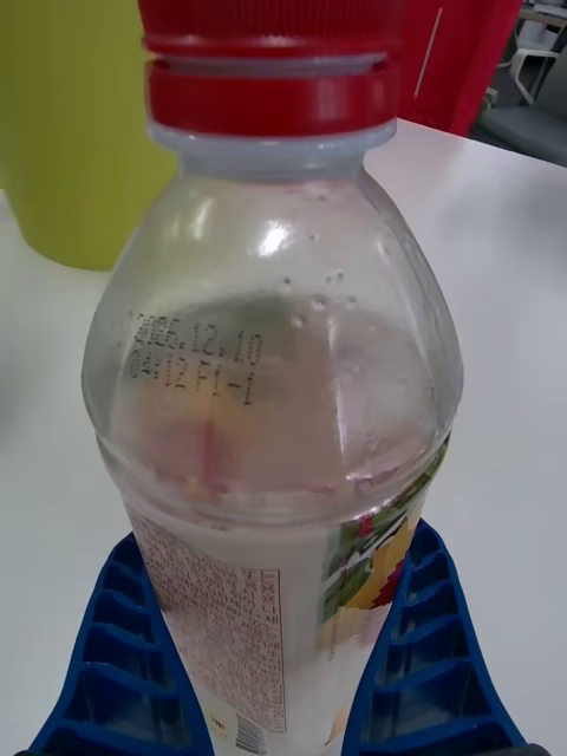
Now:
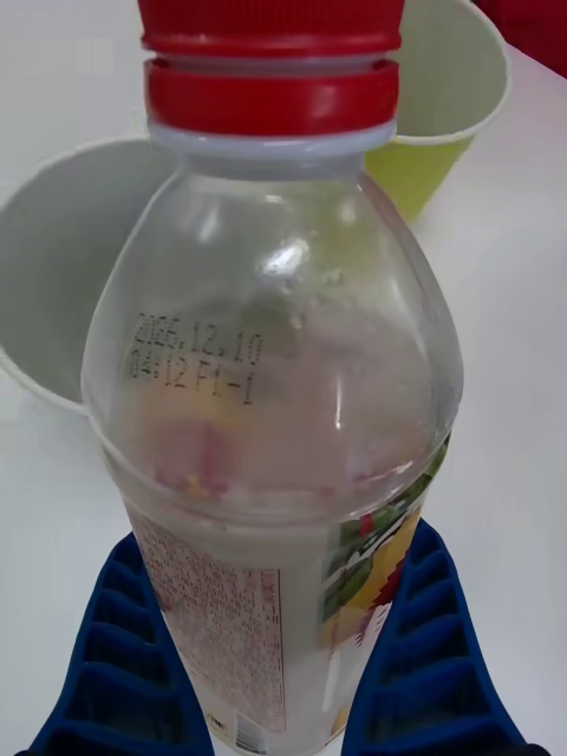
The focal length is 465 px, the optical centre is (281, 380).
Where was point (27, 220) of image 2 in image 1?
out of view
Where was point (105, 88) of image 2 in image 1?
out of view
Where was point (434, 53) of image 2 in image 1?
out of view
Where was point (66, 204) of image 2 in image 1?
out of view
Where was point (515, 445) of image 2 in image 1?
[458, 452]
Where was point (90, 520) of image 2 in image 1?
out of view
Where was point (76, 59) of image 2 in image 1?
out of view
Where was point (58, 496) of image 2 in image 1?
out of view
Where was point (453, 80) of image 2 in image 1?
out of view
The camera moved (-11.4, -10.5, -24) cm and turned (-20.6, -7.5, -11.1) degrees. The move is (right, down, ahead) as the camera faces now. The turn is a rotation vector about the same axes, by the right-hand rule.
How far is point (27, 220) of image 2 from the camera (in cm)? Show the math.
In image 1: out of view, so can't triangulate
Estimated depth: about 31.4 cm
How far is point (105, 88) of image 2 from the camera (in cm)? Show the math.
In image 1: out of view, so can't triangulate
Estimated depth: about 61.1 cm
